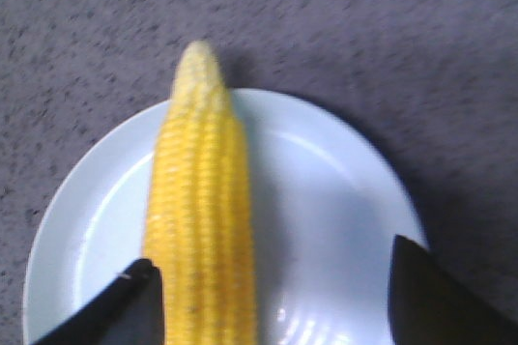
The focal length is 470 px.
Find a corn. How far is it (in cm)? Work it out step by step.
Location: (198, 219)
Opposite edges: (146, 225), (249, 221)
Size in pixels = √((249 - 146)² + (225 - 221)²) = 103 px
Actual size ≈ 4.0 cm
Distance from the camera = focal length · actual size / size in pixels = 470 · 4.0 / 103 = 18.3 cm
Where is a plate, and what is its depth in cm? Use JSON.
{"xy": [331, 204], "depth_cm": 21.1}
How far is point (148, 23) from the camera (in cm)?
24.6
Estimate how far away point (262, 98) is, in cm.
20.8
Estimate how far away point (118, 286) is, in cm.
9.7
